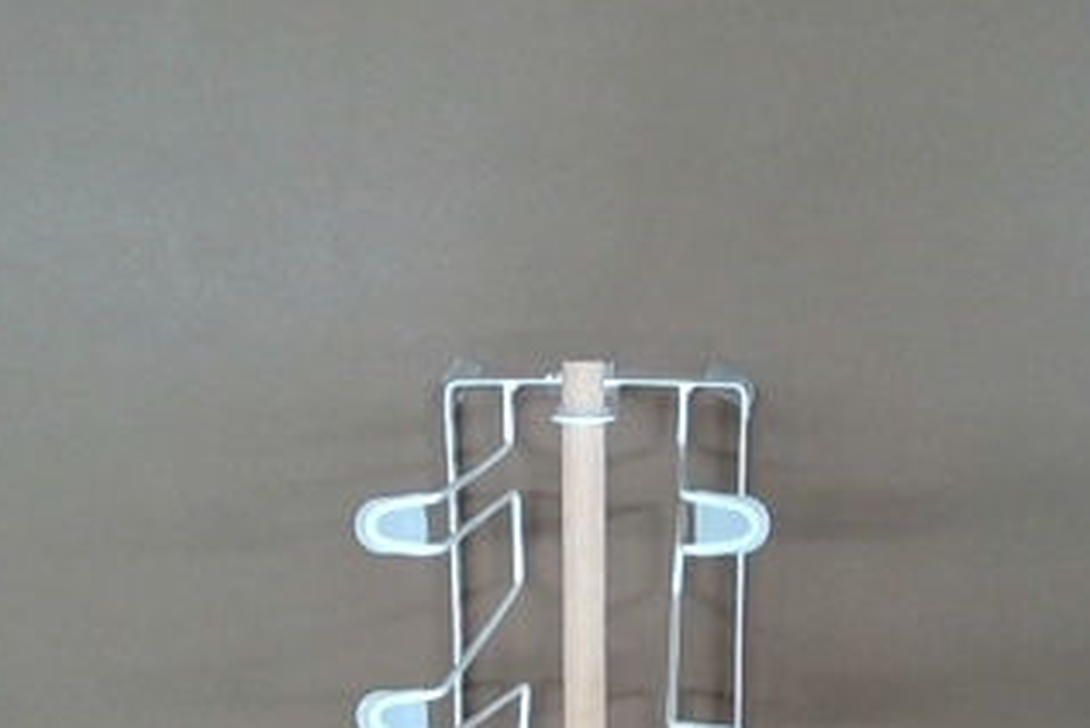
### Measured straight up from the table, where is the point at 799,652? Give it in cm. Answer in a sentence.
It's 0.0 centimeters up.

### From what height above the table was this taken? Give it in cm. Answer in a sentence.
It's 59.7 centimeters up.

